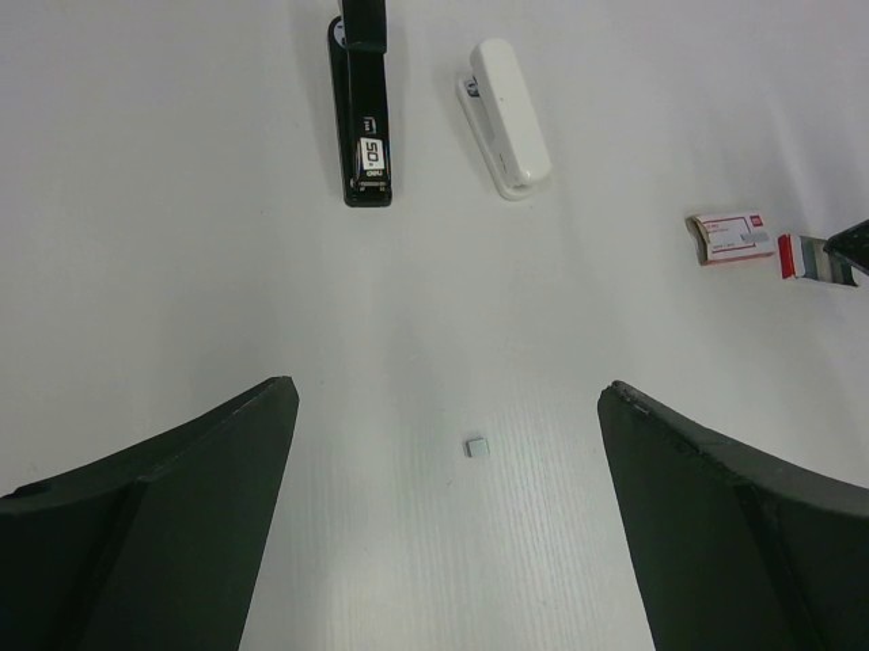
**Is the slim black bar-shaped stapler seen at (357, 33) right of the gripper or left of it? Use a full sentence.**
In this image, the slim black bar-shaped stapler seen at (357, 33) sits on the gripper's left.

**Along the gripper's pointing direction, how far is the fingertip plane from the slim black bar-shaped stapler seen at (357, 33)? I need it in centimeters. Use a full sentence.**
Along the gripper's pointing direction, the slim black bar-shaped stapler seen at (357, 33) lies ahead of the fingertips by 26.5cm.

